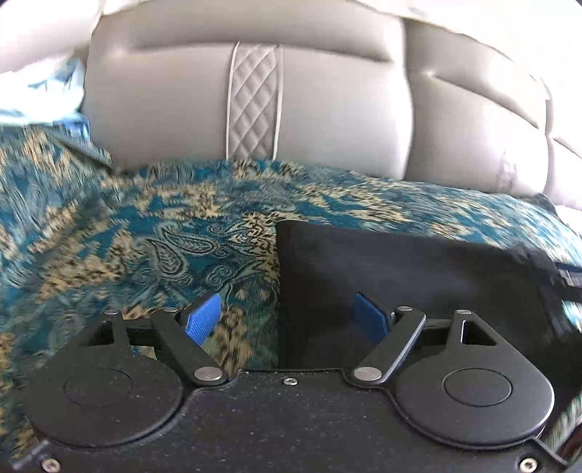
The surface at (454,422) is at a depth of 3.7 cm.
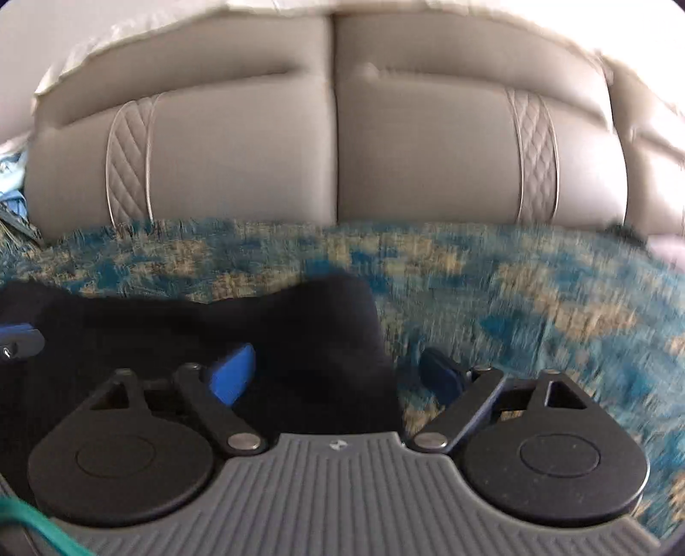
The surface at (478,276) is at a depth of 24.7 cm.
